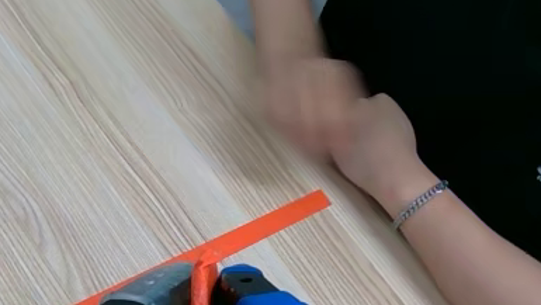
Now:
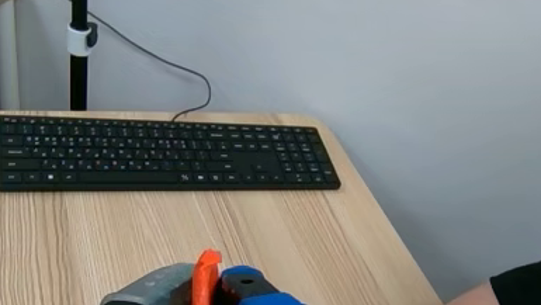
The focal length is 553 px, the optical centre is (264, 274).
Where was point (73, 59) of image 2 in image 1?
out of view
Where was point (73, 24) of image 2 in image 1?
out of view
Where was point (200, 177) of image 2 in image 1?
out of view
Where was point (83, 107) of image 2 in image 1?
out of view
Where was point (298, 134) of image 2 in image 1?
out of view
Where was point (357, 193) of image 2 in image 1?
out of view
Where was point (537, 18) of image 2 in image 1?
out of view
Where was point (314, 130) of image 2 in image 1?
out of view
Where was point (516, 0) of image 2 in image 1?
out of view
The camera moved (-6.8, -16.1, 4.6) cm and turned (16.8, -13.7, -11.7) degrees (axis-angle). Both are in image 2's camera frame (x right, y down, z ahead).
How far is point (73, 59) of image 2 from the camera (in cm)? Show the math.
In image 1: out of view, so can't triangulate
Depth by eye ≈ 70.5 cm
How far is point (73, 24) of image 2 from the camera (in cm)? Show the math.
In image 1: out of view, so can't triangulate
Depth by eye ≈ 66.9 cm
